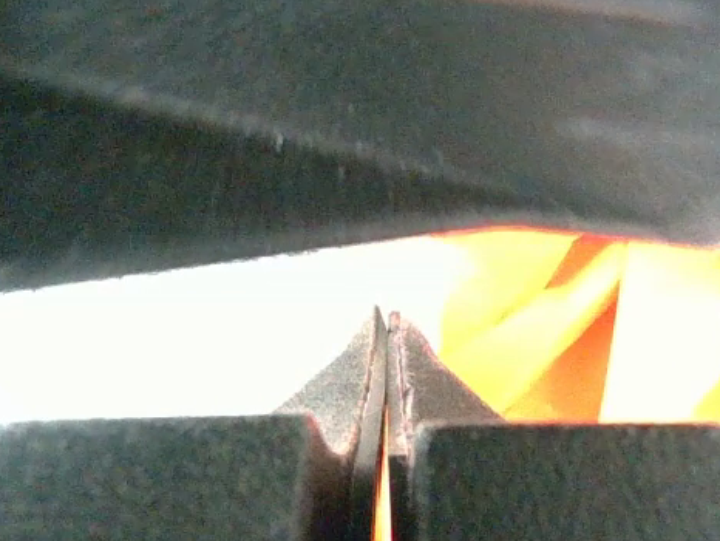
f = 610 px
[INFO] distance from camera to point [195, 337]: 22.3 centimeters.
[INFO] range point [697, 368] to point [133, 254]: 15.1 centimeters.
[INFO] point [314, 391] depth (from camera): 9.3 centimeters.
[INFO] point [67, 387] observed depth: 23.9 centimeters.
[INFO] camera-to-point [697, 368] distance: 15.0 centimeters.
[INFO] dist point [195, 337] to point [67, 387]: 5.8 centimeters.
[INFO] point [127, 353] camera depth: 23.1 centimeters.
